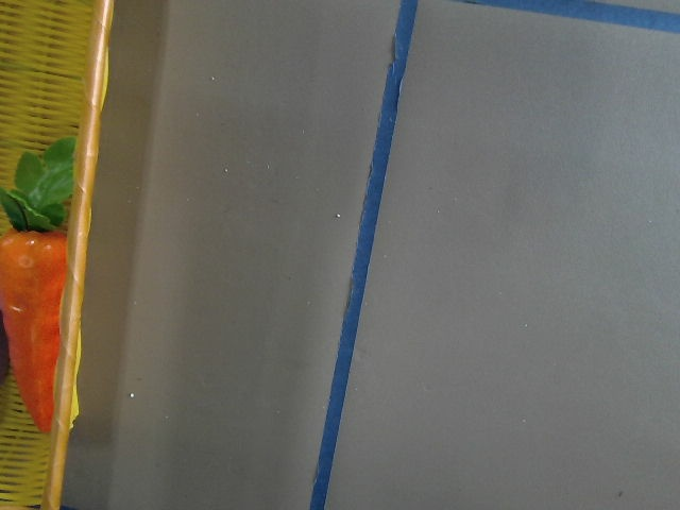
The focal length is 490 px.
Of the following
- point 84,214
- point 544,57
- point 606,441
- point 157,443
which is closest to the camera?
point 84,214

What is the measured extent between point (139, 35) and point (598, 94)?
0.281 metres

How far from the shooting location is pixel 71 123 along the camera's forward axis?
1.034 ft

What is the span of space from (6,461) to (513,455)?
13.54 inches

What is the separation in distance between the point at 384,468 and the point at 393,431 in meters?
0.027

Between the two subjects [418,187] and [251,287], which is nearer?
[418,187]

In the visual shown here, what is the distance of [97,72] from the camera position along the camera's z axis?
0.813 ft

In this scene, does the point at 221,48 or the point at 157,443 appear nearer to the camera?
the point at 221,48

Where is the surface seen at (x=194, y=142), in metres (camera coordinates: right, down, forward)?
(-0.094, -0.071, 0.314)

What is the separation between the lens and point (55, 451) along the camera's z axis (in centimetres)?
28.6

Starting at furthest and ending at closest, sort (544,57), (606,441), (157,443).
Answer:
(157,443), (606,441), (544,57)

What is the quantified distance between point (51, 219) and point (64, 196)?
1.6 cm

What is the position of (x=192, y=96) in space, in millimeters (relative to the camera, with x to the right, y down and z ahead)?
(-94, -99, 310)

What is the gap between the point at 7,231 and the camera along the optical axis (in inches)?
11.80

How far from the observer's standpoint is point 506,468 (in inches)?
12.84

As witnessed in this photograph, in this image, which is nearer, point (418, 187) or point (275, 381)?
point (418, 187)

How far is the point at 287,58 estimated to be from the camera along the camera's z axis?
30.1 cm

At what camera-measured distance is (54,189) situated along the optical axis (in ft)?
0.981

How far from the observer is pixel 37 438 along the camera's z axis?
1.127ft

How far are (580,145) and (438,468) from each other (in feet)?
0.743

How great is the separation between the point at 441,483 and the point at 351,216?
0.627 feet

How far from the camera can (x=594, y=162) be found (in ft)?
0.959

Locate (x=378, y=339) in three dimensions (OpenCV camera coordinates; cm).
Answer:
(2.5, 5.7, 32.2)
